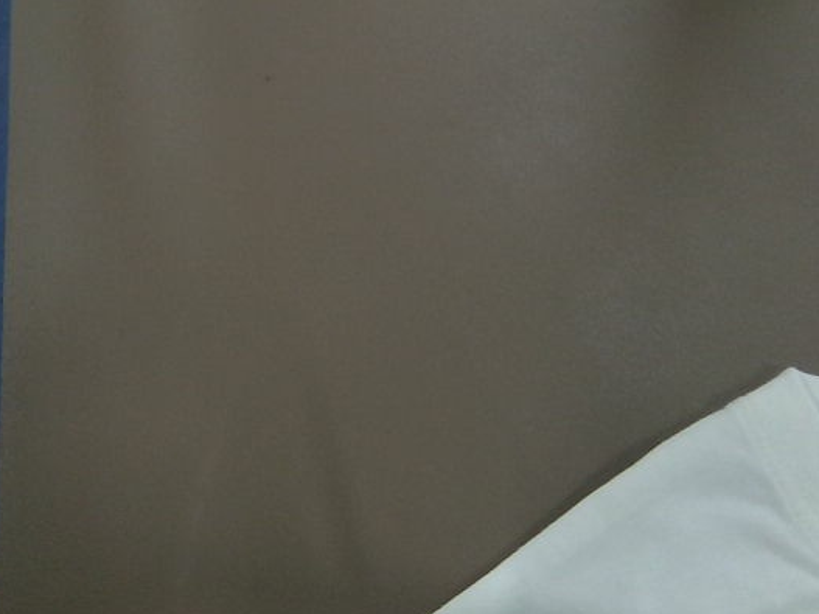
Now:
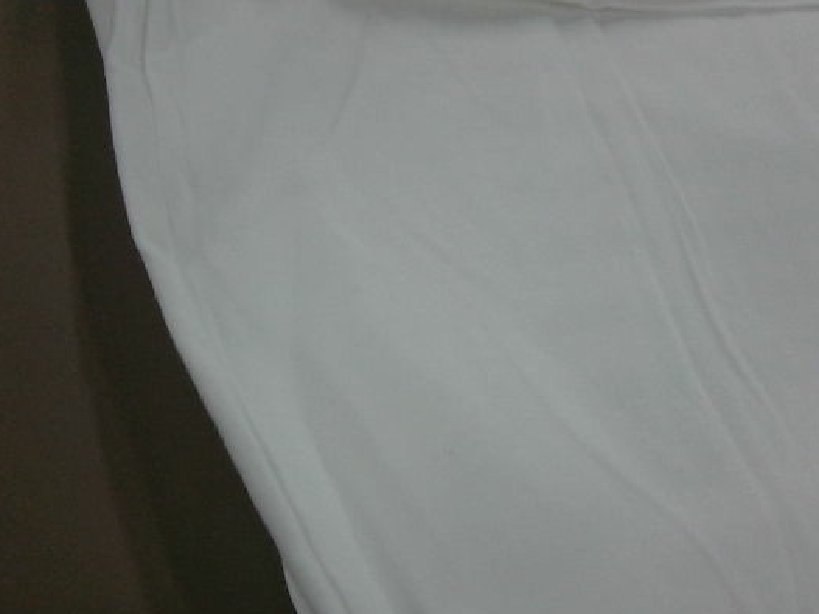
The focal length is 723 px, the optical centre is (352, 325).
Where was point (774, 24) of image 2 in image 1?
out of view
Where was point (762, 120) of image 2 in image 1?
out of view
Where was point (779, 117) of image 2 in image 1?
out of view
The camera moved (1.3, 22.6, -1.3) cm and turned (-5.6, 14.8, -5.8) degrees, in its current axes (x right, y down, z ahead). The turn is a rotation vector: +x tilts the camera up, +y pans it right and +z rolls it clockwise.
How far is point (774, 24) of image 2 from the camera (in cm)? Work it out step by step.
In image 1: out of view, so can't triangulate
Estimated depth ~ 27.7 cm
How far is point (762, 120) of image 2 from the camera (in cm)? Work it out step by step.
In image 1: out of view, so can't triangulate
Estimated depth ~ 25.9 cm
